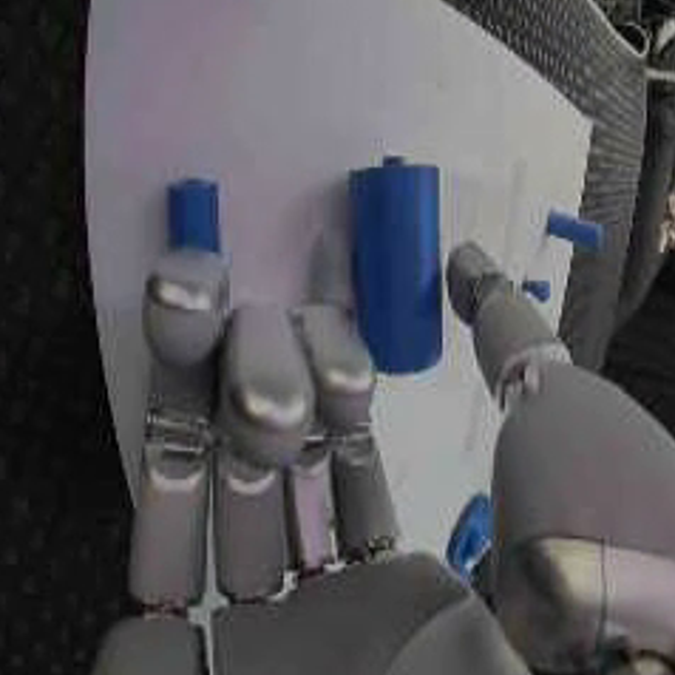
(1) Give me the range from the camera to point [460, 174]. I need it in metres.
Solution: Somewhere near 0.18 m.
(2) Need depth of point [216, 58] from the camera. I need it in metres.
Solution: Approximately 0.10 m.
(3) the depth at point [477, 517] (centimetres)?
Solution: Its depth is about 30 cm.
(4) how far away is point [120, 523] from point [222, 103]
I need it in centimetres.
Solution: I get 12 cm.
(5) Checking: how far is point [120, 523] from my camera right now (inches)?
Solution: Around 5 in.
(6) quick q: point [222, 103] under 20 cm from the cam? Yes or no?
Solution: yes
